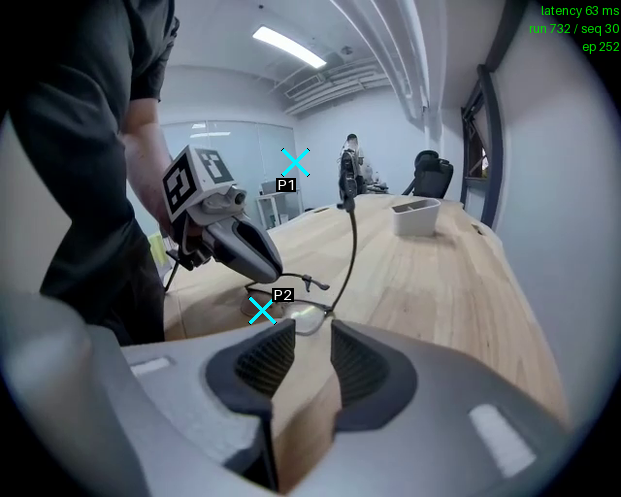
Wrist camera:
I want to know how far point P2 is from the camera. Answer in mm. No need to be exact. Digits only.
193
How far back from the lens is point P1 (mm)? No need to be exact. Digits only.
3716
